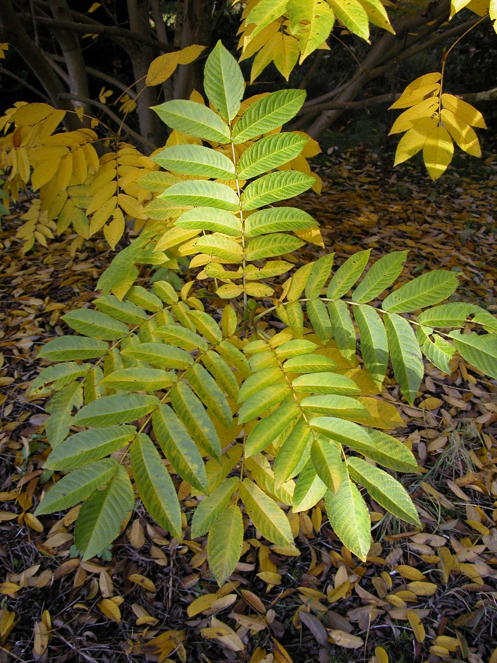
how far is it the dry stick near column 110, row 115 to the hanging leaf cluster near column 435, row 125
Reply in plain English. -> Roughly 69.9cm.
Give me the width of the hanging leaf cluster near column 435, row 125, please. Reply in plain English. -> 14.9cm, roughly.
how long is the thing, the green leaflet near column 155, row 484
Reply in plain English. -> About 12.4cm, I think.
Work out whether the dry stick near column 110, row 115 or the yellow leaflet near column 437, row 152 is the more distant one. Reply in plain English. -> The dry stick.
Along whichever side is longest, how long is the yellow leaflet near column 437, row 152? Reply in plain English. -> My estimate is 8.9cm.
How far do you reckon the thin branch near column 100, row 30 is from the yellow leaflet near column 437, row 152? Reply in plain English. -> Around 88.5cm.
